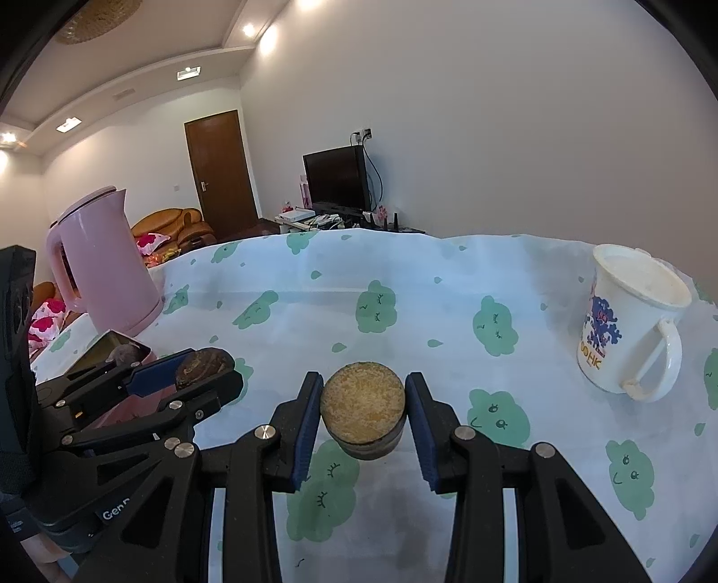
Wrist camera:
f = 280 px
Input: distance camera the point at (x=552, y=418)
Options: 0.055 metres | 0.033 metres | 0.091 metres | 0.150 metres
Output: 0.150 metres
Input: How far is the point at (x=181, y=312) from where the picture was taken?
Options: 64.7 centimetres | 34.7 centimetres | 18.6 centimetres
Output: 34.7 centimetres
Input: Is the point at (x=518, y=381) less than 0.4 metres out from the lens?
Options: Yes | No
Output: Yes
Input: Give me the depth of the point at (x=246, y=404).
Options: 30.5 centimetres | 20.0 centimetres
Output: 20.0 centimetres
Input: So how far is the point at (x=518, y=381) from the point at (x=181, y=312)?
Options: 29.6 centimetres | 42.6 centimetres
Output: 42.6 centimetres
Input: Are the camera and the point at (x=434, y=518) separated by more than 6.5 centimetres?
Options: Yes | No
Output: Yes
